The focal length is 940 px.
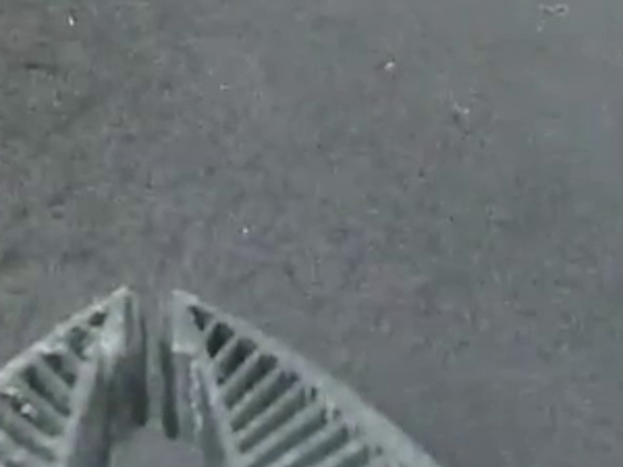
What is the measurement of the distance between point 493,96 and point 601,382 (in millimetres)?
81

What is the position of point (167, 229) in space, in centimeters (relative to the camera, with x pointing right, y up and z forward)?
(-3.5, 0.1, 22.5)

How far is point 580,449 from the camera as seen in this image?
0.714ft

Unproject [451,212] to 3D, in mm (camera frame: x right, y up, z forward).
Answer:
(35, 5, 240)

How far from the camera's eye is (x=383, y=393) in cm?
21.5

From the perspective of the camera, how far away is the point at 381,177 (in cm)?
24.2

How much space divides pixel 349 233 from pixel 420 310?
2.5 centimetres

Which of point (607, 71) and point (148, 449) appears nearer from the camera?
point (148, 449)

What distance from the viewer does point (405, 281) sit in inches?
9.03

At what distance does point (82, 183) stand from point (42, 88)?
0.031 meters

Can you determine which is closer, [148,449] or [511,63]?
[148,449]

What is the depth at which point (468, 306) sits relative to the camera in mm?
229

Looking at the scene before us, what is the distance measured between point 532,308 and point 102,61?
0.126 meters

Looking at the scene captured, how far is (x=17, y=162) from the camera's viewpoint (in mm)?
228

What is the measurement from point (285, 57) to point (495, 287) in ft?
0.270

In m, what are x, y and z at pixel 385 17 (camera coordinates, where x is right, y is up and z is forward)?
(0.021, 0.061, 0.267)

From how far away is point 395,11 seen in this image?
268 millimetres

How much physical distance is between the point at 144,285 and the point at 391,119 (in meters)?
0.081

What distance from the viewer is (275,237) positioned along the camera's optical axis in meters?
0.229

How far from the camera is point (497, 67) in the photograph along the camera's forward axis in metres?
0.265
